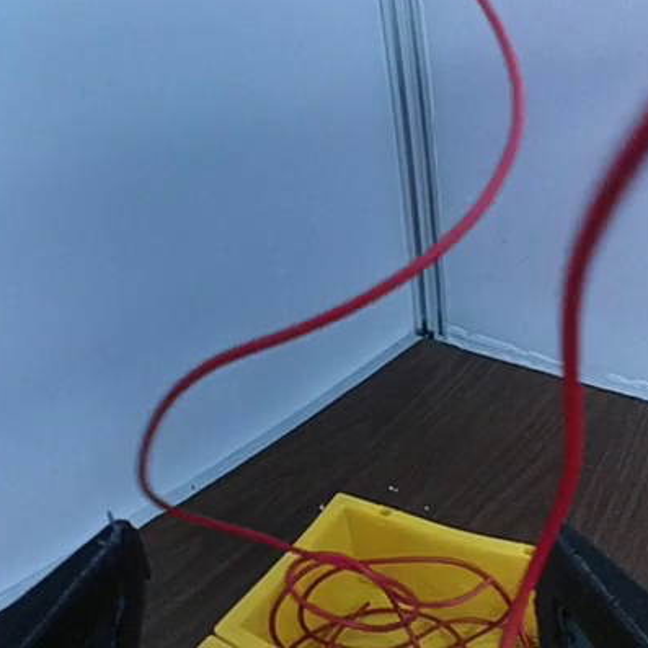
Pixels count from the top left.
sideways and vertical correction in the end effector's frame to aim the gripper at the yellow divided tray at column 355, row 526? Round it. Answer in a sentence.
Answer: In the end effector's frame, pointing the fingers straight at the yellow divided tray at column 355, row 526 calls for a shift of 1 cm right and 18 cm down.
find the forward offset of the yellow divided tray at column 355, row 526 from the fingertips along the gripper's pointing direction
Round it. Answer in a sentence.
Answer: In the pointing direction, the distance still to close between the jaws and the yellow divided tray at column 355, row 526 is 16 cm.
